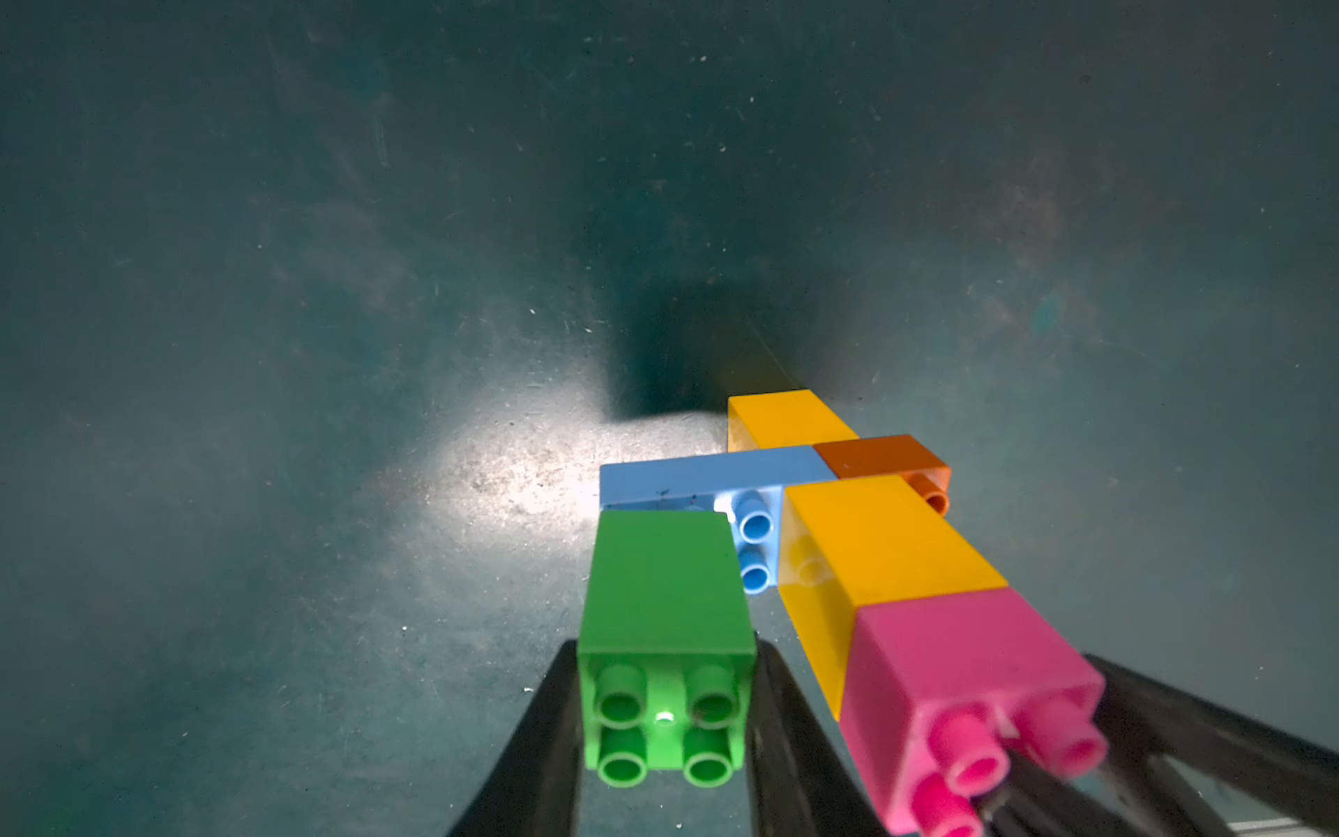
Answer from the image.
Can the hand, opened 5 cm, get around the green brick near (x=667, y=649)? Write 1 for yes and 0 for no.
1
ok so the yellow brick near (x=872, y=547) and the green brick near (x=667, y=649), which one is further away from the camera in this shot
yellow brick
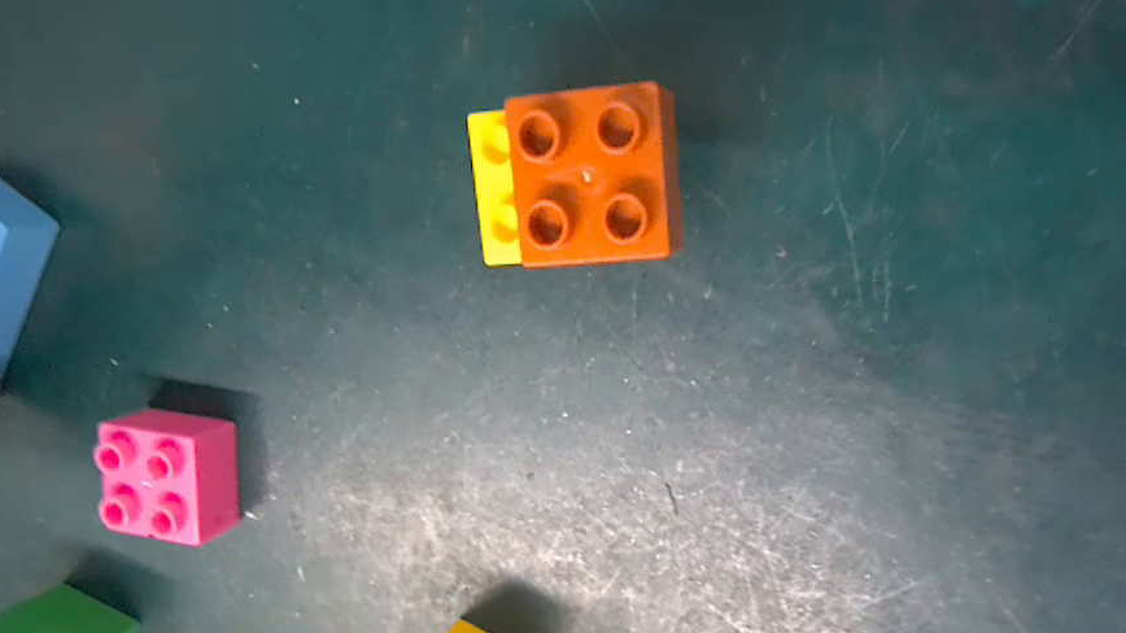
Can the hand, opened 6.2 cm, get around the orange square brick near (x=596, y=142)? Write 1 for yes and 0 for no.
1
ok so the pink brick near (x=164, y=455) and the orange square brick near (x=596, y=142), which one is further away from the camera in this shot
pink brick
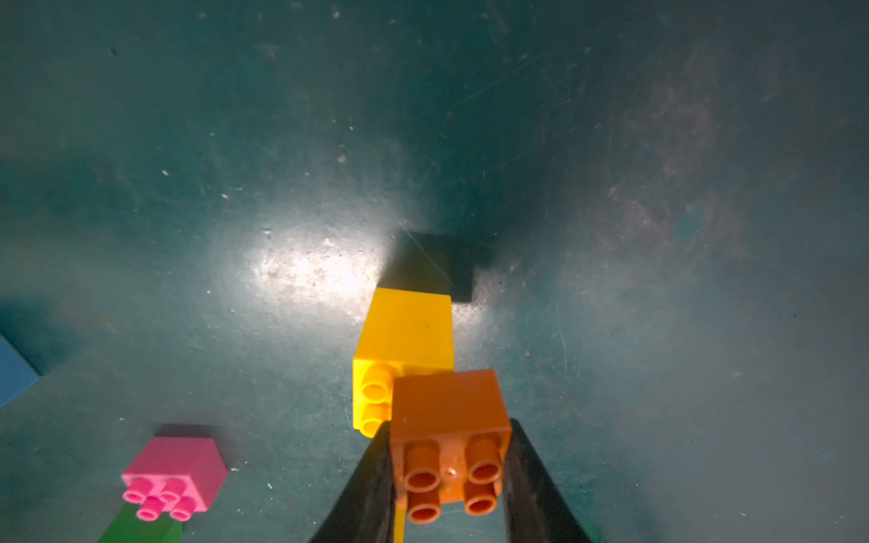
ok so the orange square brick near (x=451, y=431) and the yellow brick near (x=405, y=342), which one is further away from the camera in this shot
yellow brick
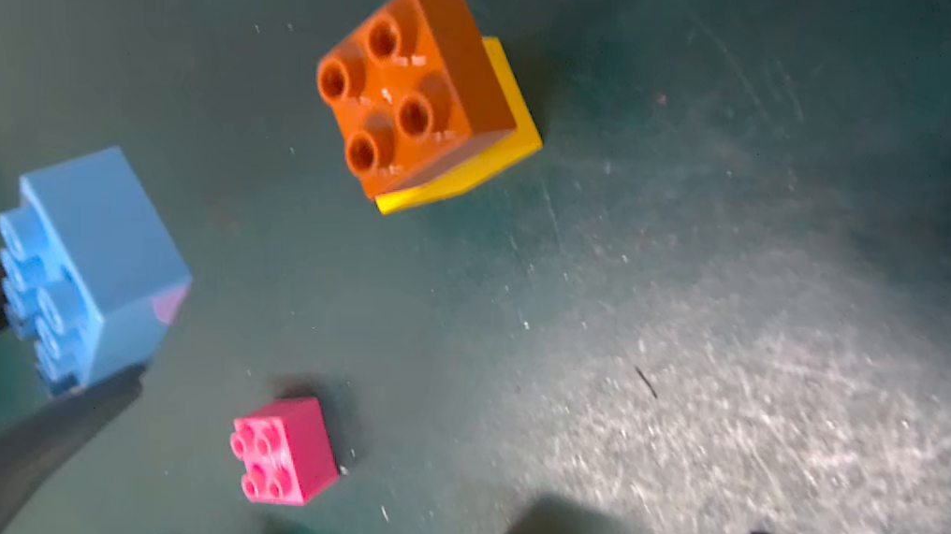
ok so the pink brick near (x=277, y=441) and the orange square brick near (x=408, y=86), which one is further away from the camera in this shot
pink brick
